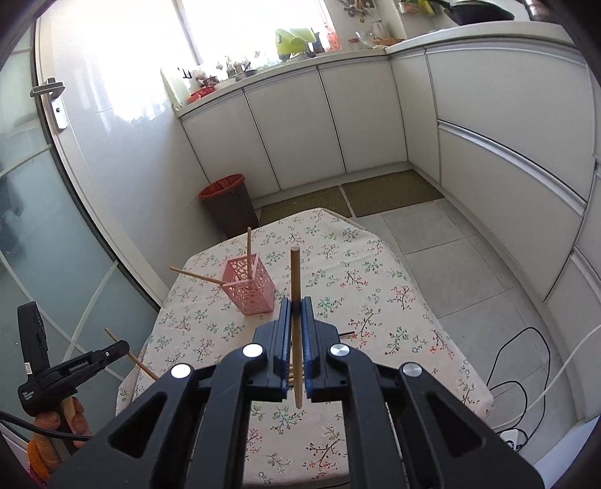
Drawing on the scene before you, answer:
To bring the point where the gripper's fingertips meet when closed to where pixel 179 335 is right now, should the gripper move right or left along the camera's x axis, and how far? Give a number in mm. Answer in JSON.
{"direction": "left", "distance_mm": 274}

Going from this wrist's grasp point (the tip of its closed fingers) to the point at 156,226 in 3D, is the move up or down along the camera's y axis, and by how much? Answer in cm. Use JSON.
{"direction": "up", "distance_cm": 12.7}

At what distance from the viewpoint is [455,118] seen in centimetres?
59.7

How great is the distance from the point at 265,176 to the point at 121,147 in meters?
0.828

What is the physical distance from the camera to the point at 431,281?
67.1 centimetres

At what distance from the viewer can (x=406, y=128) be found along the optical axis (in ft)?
3.502

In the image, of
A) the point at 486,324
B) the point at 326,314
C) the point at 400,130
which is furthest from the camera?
the point at 400,130

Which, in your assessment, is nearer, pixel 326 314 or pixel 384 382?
pixel 384 382

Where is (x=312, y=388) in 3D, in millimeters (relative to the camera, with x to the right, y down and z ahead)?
(5, 46, 67)

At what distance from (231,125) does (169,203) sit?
0.545 m

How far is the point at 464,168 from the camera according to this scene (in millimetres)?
677

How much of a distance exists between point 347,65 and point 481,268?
3.668ft

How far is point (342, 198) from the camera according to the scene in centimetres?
124.4

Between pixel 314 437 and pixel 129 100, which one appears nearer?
pixel 314 437

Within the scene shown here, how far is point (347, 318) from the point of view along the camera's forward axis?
389 mm

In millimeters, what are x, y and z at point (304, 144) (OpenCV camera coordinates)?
(45, -573, 1183)

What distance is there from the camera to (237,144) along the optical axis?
3.835 ft

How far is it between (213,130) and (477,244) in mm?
1394

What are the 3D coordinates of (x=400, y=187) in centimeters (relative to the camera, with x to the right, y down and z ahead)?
(57.7, -33.9, 115.3)

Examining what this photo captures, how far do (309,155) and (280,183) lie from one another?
9.45 inches

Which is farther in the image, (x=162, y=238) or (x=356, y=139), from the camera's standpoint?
(x=356, y=139)

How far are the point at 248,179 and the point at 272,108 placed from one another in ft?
1.440

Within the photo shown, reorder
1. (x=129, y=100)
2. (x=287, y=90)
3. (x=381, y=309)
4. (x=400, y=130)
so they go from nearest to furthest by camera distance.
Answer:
1. (x=381, y=309)
2. (x=129, y=100)
3. (x=287, y=90)
4. (x=400, y=130)

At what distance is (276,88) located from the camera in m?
0.980

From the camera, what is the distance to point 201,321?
0.486 metres

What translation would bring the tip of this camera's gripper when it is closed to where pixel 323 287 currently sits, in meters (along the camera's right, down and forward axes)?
(0.053, 0.042, 0.333)

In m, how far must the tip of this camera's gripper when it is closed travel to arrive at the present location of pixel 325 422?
0.248
